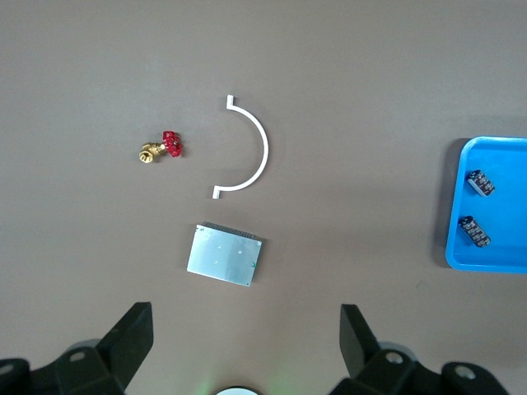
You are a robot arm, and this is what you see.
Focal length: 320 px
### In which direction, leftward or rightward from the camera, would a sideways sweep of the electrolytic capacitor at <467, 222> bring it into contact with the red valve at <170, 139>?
leftward

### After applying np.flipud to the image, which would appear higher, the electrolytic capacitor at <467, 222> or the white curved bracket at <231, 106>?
the electrolytic capacitor

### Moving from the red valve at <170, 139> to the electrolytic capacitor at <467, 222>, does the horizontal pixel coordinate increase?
yes

